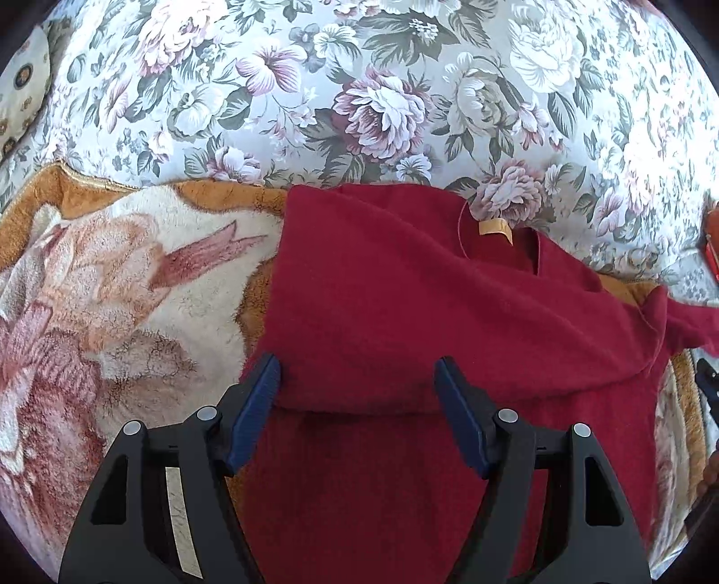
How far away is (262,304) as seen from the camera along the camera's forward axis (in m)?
0.167

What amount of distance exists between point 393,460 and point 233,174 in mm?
273

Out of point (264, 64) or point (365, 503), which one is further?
point (264, 64)

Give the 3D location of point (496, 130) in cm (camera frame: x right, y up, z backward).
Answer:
(13.1, 15.3, -20.1)

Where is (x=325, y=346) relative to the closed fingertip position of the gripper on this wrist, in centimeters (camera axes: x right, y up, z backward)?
(-1.4, 1.0, 0.0)

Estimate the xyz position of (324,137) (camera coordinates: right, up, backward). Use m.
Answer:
(-0.027, 0.138, -0.214)

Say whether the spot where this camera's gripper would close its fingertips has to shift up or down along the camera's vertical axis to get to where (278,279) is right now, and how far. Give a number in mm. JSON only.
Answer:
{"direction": "up", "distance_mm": 43}

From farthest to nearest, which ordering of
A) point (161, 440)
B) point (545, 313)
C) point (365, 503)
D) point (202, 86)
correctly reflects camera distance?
point (202, 86), point (545, 313), point (365, 503), point (161, 440)

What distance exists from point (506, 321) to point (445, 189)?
146mm

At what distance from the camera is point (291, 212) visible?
18.1 cm

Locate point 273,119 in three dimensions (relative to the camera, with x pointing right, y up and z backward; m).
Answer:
(-0.073, 0.155, -0.203)

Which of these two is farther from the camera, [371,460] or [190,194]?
[190,194]

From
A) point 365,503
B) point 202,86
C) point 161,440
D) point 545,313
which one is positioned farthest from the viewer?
point 202,86

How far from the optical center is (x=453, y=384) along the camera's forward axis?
9.5 cm

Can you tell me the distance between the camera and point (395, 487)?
10.7 centimetres

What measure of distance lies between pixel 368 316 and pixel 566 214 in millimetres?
275

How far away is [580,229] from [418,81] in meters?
0.253

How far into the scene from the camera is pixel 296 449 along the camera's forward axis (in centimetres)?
11.3

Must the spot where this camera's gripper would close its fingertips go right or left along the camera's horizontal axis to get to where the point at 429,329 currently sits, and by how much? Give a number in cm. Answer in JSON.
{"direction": "right", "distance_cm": 4.0}

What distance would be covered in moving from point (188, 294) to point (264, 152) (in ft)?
0.487

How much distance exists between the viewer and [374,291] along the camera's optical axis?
0.153 metres

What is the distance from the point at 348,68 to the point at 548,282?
250 millimetres

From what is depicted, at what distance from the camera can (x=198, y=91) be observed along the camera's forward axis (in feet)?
0.589

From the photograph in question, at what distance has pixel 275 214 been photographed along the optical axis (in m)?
0.227

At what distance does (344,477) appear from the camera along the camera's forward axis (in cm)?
10.8

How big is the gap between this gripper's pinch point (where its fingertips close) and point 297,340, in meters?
0.031

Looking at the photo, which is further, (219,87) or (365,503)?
(219,87)
